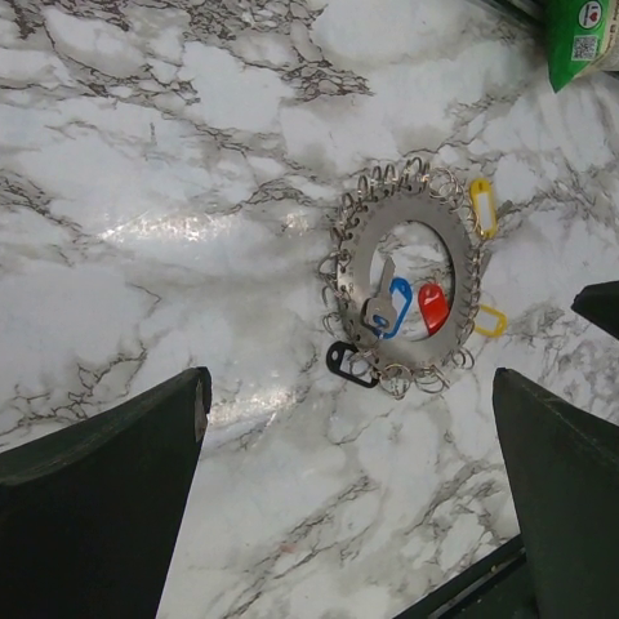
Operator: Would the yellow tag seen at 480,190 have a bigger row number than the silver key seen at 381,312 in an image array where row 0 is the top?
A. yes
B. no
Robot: B
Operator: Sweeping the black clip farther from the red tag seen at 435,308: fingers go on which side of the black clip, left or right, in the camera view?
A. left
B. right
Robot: B
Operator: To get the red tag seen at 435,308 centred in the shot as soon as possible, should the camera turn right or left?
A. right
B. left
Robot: A
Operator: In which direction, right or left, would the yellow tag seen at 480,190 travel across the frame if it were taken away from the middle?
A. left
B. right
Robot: B
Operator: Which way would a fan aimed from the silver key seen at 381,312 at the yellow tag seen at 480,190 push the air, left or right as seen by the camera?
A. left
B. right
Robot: B
